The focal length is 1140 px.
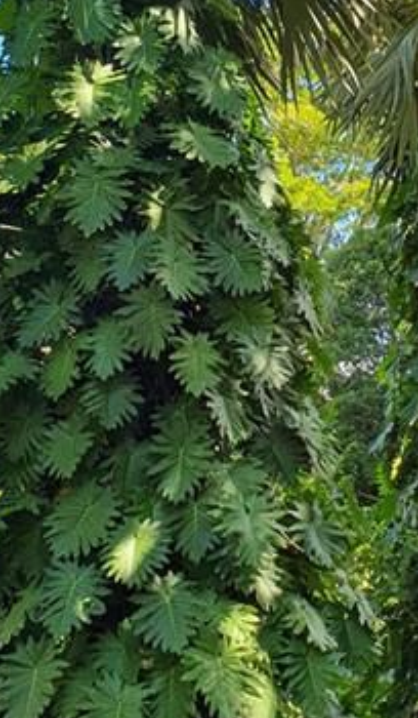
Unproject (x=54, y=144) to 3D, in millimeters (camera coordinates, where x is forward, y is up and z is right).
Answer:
(3528, 661, -475)

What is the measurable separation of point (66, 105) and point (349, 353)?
15055 millimetres

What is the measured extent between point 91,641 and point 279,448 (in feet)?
2.66

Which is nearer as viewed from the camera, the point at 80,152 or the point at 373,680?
the point at 80,152

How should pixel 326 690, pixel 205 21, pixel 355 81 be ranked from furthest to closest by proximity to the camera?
pixel 355 81
pixel 205 21
pixel 326 690

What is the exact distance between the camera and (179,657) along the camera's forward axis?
3147 mm

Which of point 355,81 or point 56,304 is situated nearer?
point 56,304

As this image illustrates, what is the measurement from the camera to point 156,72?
3.57 meters

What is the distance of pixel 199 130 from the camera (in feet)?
11.5

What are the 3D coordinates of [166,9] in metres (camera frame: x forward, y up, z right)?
(3.70, 1.14, -0.14)

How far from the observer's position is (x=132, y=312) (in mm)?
3376

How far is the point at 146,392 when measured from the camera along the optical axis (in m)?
3.53

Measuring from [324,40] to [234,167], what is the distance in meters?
1.07

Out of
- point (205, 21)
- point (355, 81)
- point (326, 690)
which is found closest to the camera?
point (326, 690)

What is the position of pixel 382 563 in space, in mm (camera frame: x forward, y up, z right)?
(5918, -1048, 896)

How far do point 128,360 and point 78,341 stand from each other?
0.15 meters

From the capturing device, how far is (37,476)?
3411mm

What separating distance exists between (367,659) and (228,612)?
2.09 ft

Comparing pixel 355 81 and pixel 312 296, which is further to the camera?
pixel 355 81

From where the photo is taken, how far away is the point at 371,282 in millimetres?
18084

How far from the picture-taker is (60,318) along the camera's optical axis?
3.40 m

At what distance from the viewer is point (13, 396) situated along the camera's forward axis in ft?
11.4

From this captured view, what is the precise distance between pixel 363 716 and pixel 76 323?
6.50ft
